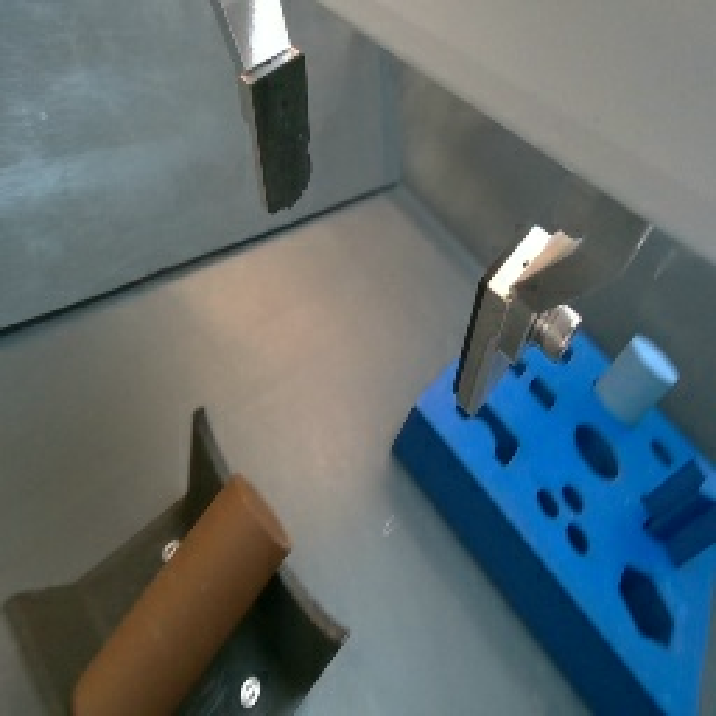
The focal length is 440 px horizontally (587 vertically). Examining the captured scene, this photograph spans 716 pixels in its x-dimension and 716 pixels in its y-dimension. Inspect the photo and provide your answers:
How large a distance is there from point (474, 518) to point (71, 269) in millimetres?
336

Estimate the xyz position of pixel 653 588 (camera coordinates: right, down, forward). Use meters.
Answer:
(0.223, 0.128, 0.318)

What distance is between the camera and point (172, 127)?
383 mm

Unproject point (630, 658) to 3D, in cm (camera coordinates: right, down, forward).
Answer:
(18.0, 14.5, 27.7)

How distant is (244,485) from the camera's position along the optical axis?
217 mm

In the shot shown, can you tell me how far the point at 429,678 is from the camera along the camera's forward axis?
28.1 cm

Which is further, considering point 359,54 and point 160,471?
point 359,54

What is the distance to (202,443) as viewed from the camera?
0.242 m

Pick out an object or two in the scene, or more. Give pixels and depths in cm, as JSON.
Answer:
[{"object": "peg", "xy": [183, 616], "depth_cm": 19.0}, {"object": "board", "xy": [532, 549], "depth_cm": 29.8}]

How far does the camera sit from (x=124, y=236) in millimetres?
356

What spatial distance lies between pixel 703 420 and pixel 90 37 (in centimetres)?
63.1

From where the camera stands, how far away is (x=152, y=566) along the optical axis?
10.09 inches

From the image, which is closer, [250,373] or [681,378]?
[250,373]

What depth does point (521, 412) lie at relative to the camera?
1.198 ft

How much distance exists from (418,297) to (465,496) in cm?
20.6

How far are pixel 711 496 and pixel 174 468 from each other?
37.8cm

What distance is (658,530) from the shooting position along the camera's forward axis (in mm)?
336
